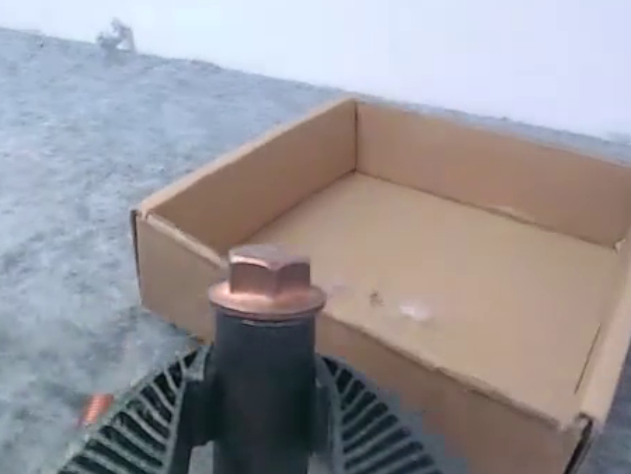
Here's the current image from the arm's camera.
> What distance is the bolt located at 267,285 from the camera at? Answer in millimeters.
112 millimeters.
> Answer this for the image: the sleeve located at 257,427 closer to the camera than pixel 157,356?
Yes.
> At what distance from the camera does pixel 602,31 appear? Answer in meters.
0.395 meters.
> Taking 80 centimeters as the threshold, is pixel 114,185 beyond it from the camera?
No.
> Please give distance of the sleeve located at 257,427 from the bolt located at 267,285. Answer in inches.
1.0 inches.
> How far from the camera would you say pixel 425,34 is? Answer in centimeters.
43.7 centimeters.
